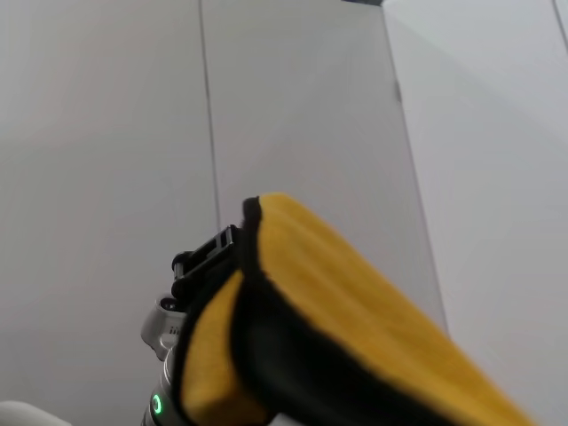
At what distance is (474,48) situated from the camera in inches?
35.82

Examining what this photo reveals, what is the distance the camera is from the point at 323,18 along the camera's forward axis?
41.44 inches

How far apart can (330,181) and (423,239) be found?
214 mm

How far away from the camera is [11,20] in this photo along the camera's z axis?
31.93 inches

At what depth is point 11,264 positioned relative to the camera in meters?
0.722

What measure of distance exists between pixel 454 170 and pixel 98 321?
642 mm

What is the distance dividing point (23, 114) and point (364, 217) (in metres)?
0.570

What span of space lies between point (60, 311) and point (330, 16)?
728 mm

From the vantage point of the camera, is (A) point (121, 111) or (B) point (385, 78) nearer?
(A) point (121, 111)

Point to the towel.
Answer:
[355, 329]

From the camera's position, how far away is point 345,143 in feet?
3.261

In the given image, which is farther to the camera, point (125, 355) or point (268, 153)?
point (268, 153)

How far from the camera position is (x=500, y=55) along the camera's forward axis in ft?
2.811

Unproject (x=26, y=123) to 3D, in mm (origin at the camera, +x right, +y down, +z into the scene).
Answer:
(-378, -130, 778)

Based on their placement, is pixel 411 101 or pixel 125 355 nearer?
pixel 125 355

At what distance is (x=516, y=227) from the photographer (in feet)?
2.723

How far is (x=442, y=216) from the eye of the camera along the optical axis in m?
1.004

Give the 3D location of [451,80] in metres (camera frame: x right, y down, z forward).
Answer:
(0.289, -0.240, 0.970)
